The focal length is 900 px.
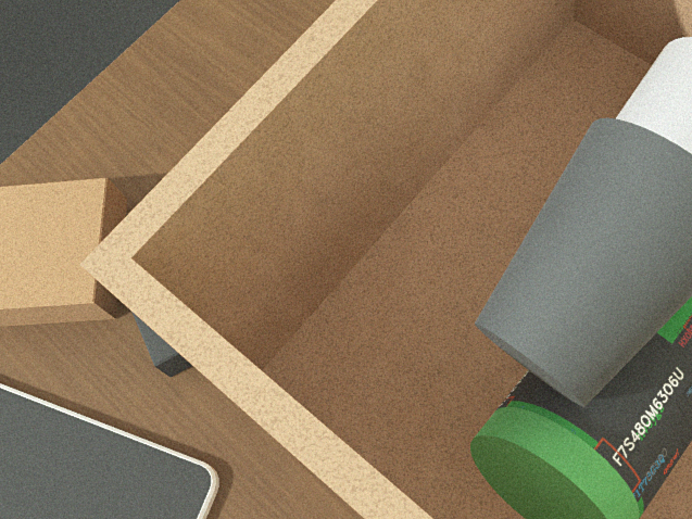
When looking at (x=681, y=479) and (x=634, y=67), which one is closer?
(x=681, y=479)

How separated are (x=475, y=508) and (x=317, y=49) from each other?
9.03 inches

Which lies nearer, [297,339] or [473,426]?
[473,426]

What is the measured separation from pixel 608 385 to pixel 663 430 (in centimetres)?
2.6

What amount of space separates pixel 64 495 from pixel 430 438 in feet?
0.615

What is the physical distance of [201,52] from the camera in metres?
0.560

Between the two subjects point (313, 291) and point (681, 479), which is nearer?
point (681, 479)

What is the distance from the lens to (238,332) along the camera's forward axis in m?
0.424

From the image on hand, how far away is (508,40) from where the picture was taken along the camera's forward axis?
1.527 feet

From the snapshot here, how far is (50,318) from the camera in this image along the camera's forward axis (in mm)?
500

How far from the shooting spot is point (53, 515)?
0.459 m

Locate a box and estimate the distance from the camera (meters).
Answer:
(35, 253), 0.494 meters

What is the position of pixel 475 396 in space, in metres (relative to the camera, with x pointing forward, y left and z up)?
(0.448, -0.065, -0.069)

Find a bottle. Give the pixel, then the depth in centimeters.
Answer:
(649,395), 33.2 centimeters

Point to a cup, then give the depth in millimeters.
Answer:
(612,256), 294 millimeters

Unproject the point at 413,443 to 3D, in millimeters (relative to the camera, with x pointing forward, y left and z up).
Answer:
(445, -33, -91)

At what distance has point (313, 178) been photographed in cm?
39.0

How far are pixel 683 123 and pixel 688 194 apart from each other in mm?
141

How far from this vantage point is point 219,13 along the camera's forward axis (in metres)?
0.569

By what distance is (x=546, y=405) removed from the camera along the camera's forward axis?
33.4cm
